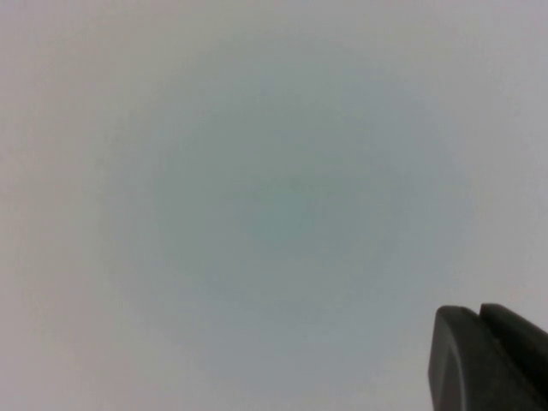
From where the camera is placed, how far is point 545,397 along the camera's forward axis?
0.260ft

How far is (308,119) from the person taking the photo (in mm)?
316

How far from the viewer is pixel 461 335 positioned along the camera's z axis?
95 millimetres

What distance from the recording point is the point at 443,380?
0.104 meters

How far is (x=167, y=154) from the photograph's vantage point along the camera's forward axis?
1.057ft

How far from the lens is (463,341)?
9.3 centimetres

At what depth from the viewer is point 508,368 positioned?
0.084 m

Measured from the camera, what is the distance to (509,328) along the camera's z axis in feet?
0.321
